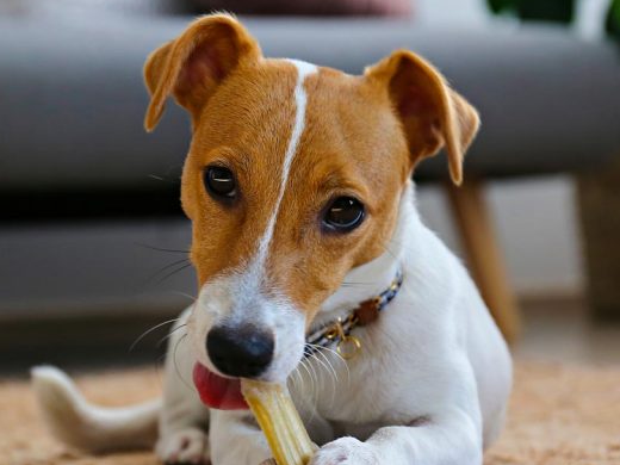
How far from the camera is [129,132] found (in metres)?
2.35

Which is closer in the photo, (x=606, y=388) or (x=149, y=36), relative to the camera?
(x=606, y=388)

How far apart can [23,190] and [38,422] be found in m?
0.66

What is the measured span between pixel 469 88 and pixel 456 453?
158cm

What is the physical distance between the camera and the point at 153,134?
7.83 ft

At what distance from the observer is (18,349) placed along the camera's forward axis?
3109 millimetres

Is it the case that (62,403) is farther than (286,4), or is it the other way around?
(286,4)

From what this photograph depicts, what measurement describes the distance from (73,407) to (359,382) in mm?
435

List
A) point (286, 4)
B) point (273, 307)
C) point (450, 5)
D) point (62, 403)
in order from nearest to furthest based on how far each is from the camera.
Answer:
point (273, 307)
point (62, 403)
point (286, 4)
point (450, 5)

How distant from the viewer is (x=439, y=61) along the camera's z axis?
256 cm

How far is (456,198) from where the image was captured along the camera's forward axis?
2827 millimetres

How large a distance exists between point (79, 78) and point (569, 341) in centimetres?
124

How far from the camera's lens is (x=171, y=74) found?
3.78 ft

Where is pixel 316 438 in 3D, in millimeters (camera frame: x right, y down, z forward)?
(6, 185, 1177)

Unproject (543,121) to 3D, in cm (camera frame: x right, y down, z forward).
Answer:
(48, -23, 272)

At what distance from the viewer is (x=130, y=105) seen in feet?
7.68

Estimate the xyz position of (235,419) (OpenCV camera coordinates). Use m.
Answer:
(-0.07, 0.17, 1.19)

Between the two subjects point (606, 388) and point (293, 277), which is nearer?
point (293, 277)

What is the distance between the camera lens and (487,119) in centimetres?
264

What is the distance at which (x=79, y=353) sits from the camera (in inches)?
118

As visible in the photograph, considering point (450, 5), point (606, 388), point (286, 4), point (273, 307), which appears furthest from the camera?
point (450, 5)

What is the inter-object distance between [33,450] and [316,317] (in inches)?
21.8

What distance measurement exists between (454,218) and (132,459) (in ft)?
4.94
